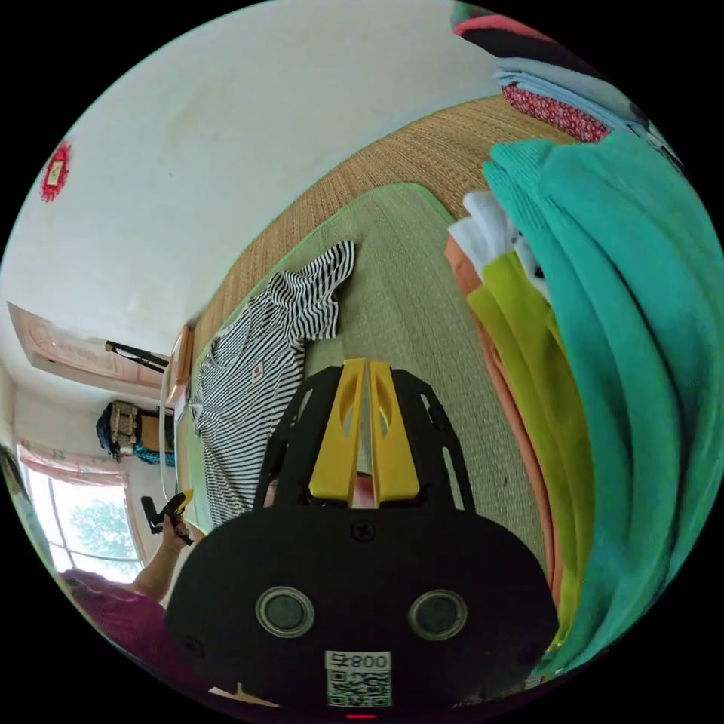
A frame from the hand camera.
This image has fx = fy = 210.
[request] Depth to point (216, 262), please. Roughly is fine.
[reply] 29 in.
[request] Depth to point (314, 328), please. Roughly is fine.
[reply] 14 in.
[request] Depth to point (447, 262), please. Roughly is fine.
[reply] 10 in.
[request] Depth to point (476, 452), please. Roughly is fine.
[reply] 8 in.
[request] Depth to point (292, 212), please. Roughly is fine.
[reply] 23 in.
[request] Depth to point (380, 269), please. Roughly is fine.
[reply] 12 in.
